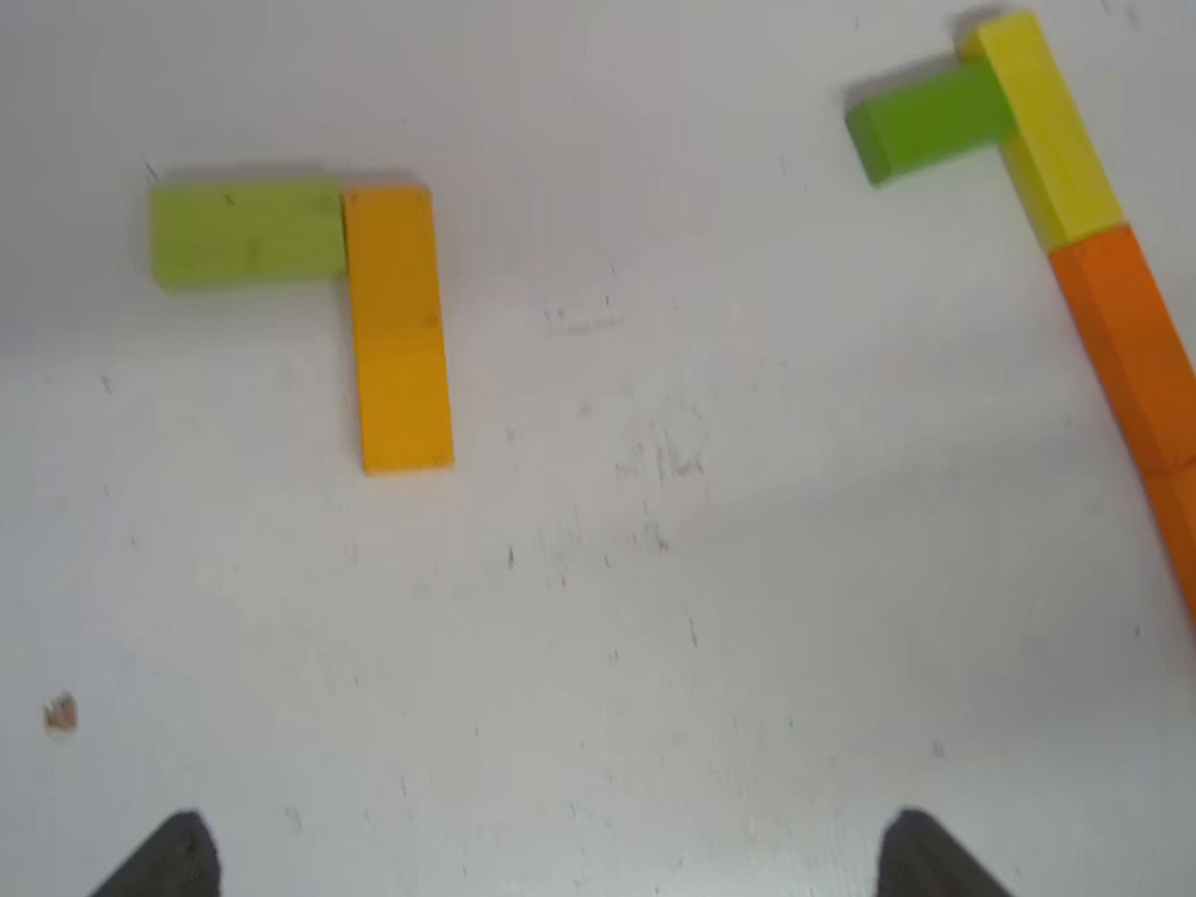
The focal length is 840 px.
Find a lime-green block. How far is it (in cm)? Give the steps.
Location: (232, 233)
Opposite edges: (151, 239), (343, 229)
Size in pixels = sqrt((343 - 151)^2 + (239 - 229)^2) = 192 px
Actual size: about 6.1 cm
Distance = focal length * actual size / size in pixels = 840 * 6.1 / 192 = 26.7 cm
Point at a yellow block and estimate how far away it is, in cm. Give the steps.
Location: (392, 233)
Opposite edges: (386, 188), (409, 470)
Size in pixels = sqrt((409 - 386)^2 + (470 - 188)^2) = 283 px
Actual size: about 8.9 cm
Distance = focal length * actual size / size in pixels = 840 * 8.9 / 283 = 26.4 cm
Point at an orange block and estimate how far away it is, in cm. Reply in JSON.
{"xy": [1103, 270], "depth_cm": 32.5}
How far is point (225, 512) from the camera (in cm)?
27.1
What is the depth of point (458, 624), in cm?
27.6
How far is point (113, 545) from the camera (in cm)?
26.3
